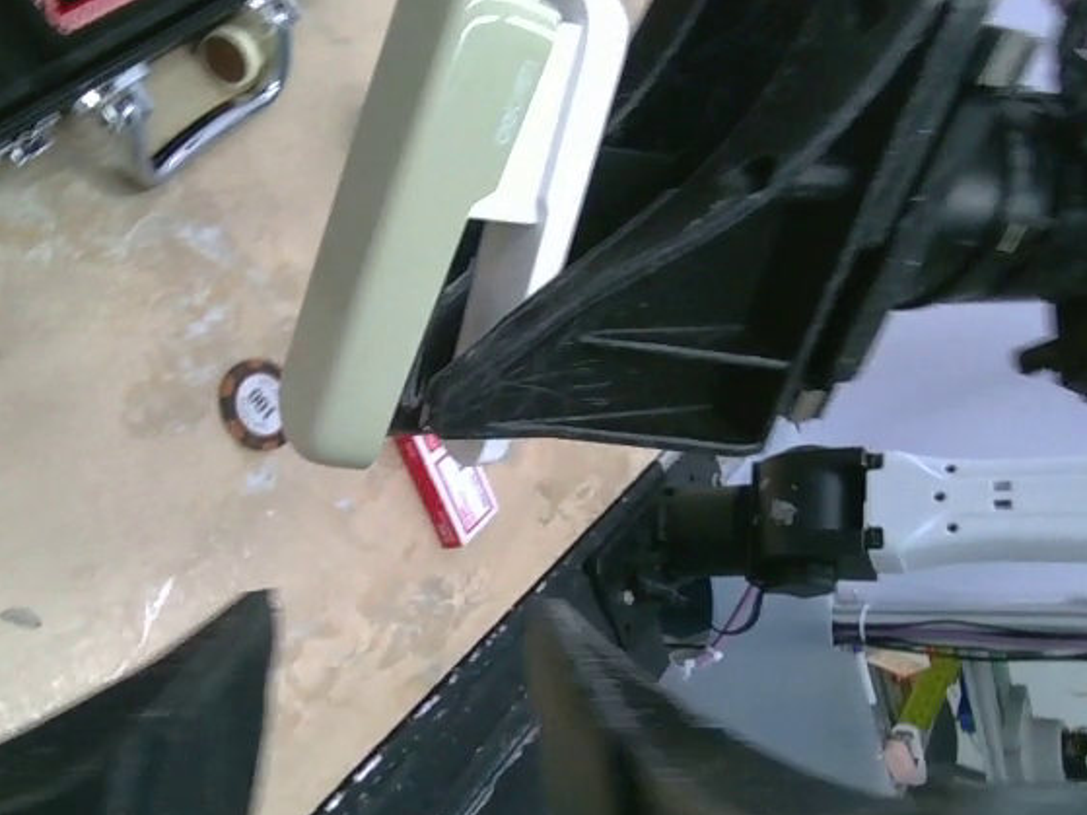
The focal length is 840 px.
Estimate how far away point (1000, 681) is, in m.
1.26
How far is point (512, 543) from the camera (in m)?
0.48
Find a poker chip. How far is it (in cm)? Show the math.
Pixel: (247, 395)
Edge pixels: (248, 360), (253, 450)
Span in pixels = sqrt((253 - 248)**2 + (450 - 360)**2) = 90 px
Physical span ~ 3.8 cm
Depth = focal length * physical span / span in pixels = 840 * 3.8 / 90 = 35.5 cm
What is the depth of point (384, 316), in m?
0.16
